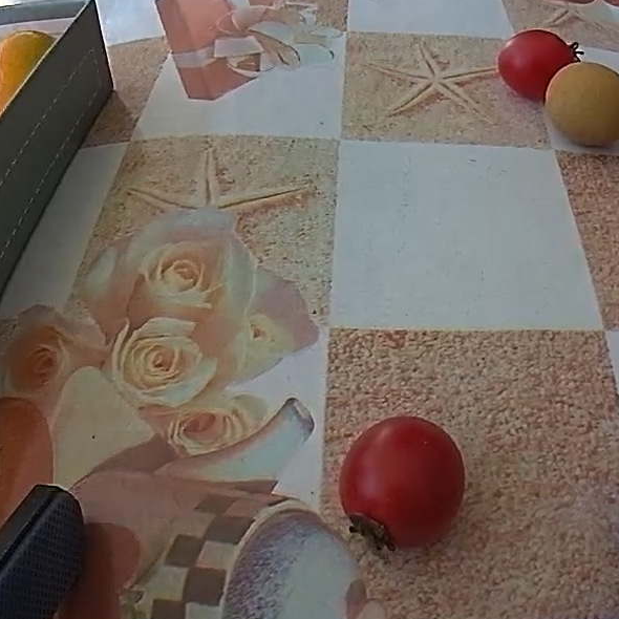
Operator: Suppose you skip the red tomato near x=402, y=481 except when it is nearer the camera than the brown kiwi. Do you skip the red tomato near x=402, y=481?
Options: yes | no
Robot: no
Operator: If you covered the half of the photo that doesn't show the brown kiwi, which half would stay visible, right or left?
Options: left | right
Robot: right
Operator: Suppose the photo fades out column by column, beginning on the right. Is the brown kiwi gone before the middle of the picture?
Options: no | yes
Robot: yes
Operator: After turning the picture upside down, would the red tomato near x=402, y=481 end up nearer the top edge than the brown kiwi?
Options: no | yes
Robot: yes
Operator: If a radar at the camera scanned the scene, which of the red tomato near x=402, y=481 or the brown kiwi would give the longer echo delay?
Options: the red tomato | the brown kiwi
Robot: the brown kiwi
